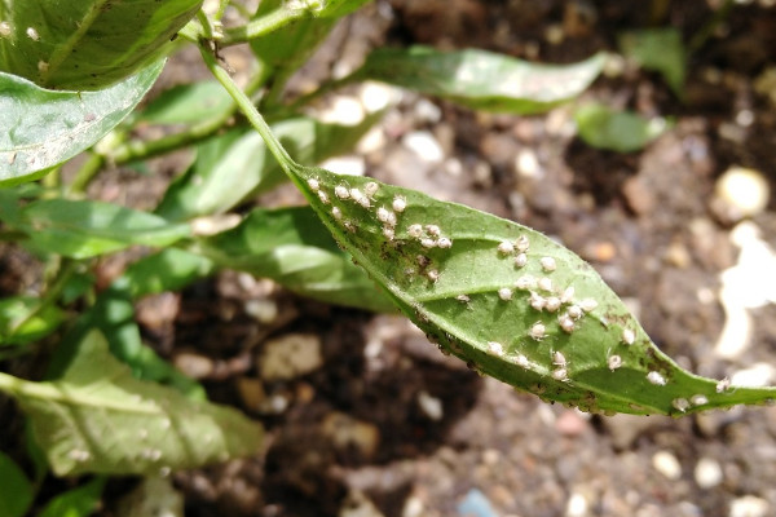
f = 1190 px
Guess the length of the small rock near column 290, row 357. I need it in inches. Roughly 0.5 in
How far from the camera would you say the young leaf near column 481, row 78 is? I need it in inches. Roughly 9.1 in
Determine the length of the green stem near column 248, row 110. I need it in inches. Roughly 0.9 in
